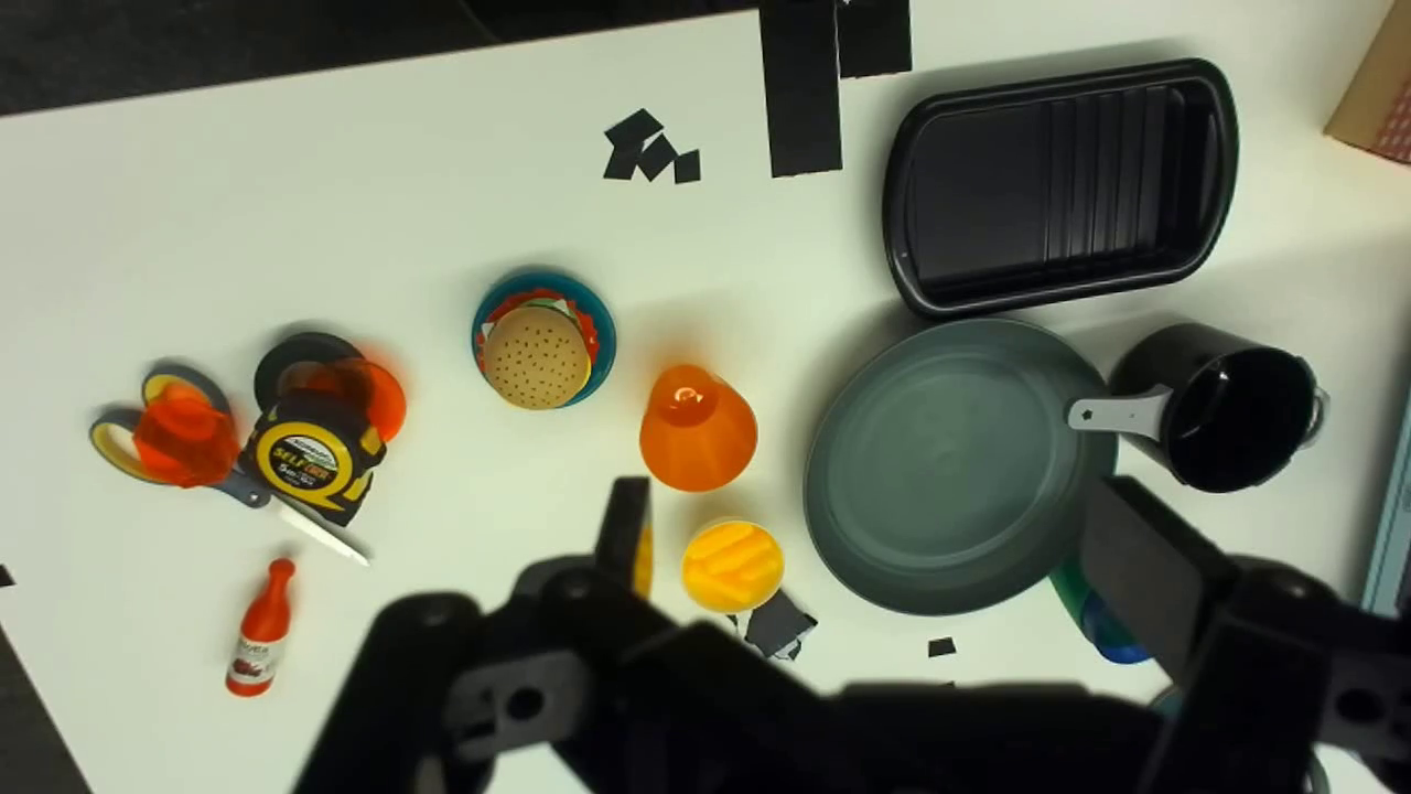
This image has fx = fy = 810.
Estimate the camera-relative 3D coordinates of the toy burger. Units: mm. Axes: x right, y down, z forward.
Answer:
(-107, -28, 515)
How many mm is the orange cup from the camera along each axis? The axes are x right, y down, z forward; give signed x, y, z.
Answer:
(-5, 22, 575)
